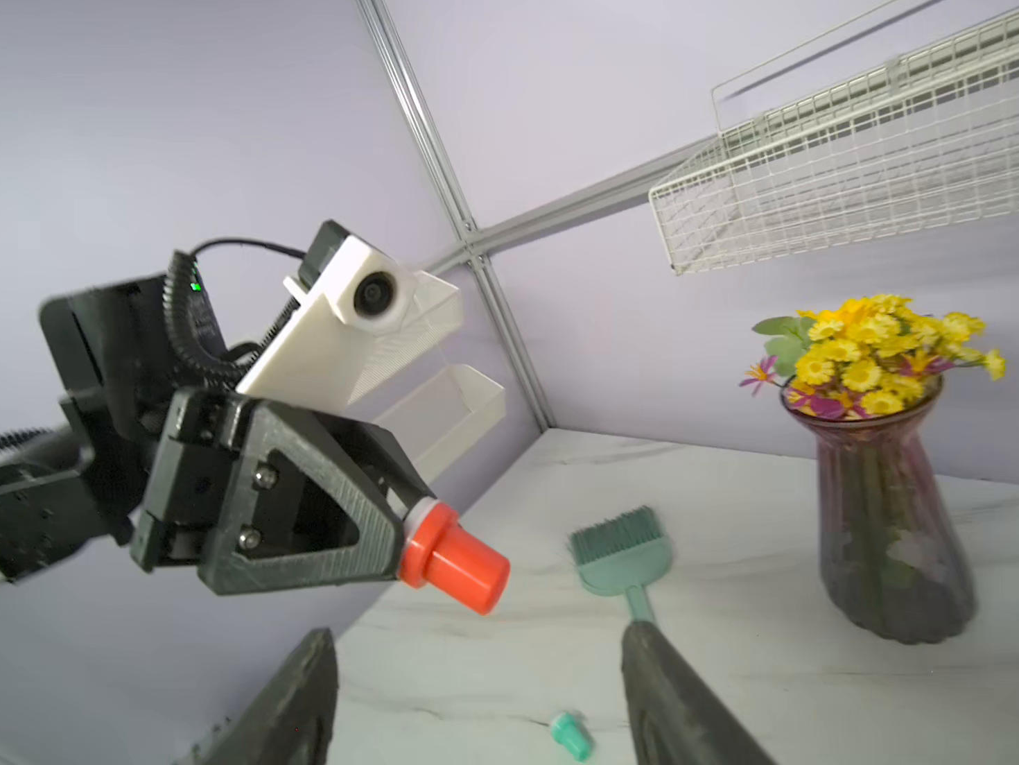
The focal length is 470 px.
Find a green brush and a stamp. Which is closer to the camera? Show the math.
Green brush: pixel (620, 547), depth ≈ 60.9 cm
Stamp: pixel (461, 564), depth ≈ 14.1 cm
Compare the depths: 14.1 < 60.9
Answer: stamp
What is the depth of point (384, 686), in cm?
60.4
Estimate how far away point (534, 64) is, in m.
0.628
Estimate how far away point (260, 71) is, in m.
0.693
